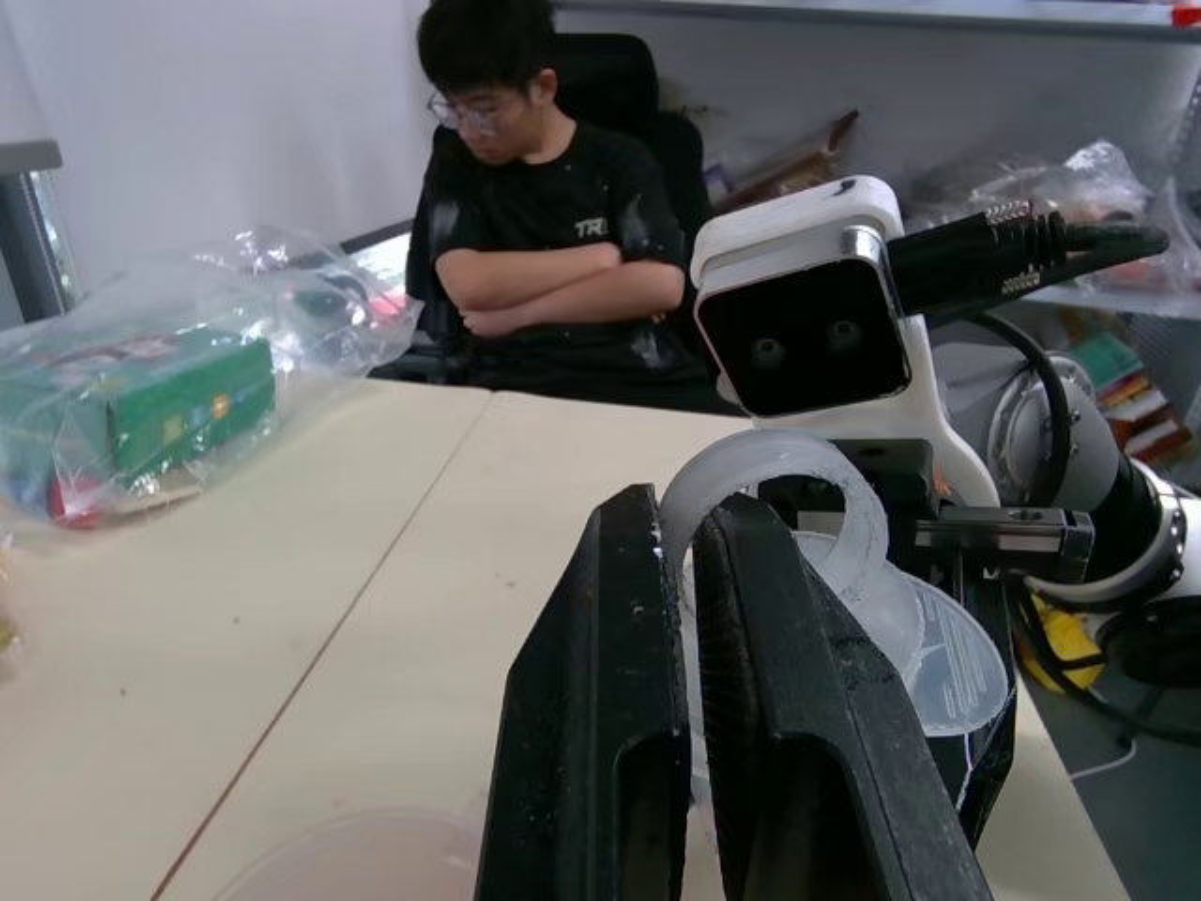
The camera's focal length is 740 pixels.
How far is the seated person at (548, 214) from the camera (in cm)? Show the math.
Physical size ≈ 35.7 cm
Endpoints: (432, 247), (661, 183)
Size in the image = √((661 - 432)² + (247 - 183)²) = 238 px
Depth = focal length · physical size / size in the image = 740 · 35.7 / 238 = 111.0 cm
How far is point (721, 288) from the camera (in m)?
0.16
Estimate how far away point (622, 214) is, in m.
1.10
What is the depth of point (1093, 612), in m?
0.30
